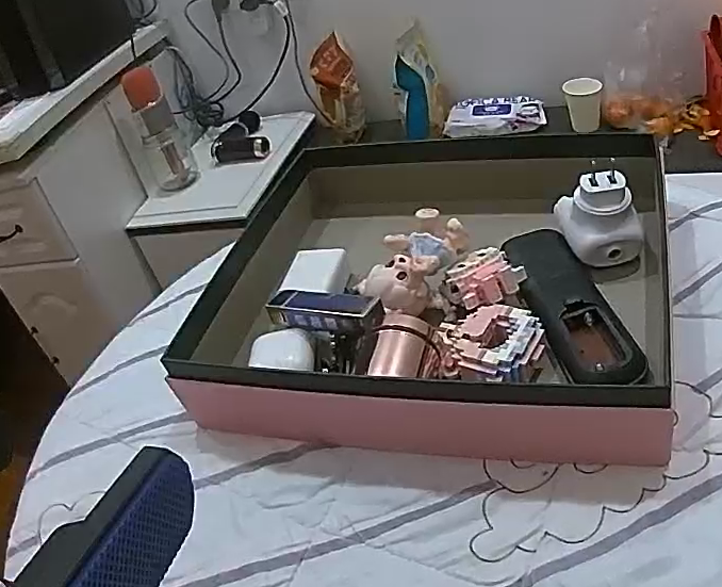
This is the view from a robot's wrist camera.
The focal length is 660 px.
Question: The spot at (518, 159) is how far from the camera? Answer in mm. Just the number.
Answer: 471

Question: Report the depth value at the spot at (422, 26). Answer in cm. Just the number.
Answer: 123.5

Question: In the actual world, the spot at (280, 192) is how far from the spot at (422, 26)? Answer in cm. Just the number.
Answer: 88.3

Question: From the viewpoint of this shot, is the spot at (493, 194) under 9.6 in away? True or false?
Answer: false

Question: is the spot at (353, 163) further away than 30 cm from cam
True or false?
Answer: true

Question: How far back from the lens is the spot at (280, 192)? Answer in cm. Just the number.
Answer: 49.9

